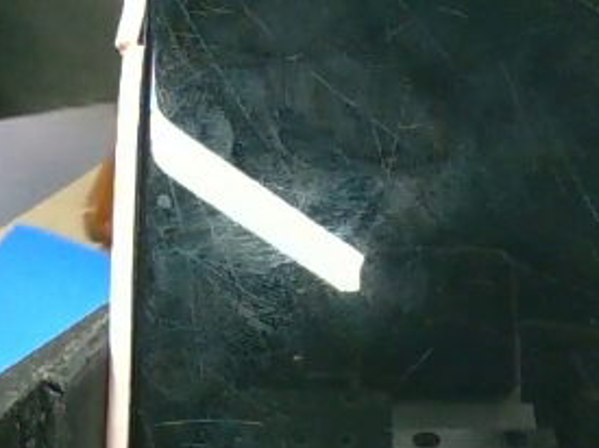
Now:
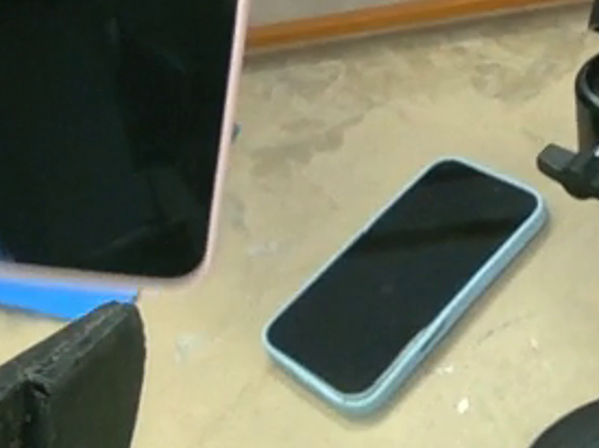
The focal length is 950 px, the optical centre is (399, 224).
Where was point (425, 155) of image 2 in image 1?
hidden
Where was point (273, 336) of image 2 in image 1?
out of view
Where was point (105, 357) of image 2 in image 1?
on the gripper
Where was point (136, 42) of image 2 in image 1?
hidden
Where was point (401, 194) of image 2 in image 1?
hidden
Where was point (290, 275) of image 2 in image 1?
out of view
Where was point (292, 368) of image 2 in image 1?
out of view
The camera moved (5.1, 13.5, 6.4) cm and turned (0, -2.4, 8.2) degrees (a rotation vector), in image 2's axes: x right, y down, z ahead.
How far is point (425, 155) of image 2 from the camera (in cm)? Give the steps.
Same point in image 1: hidden, so can't triangulate
Depth by eye ~ 54.1 cm
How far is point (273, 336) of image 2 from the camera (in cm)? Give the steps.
Same point in image 1: out of view, so can't triangulate
Depth by eye ~ 46.2 cm
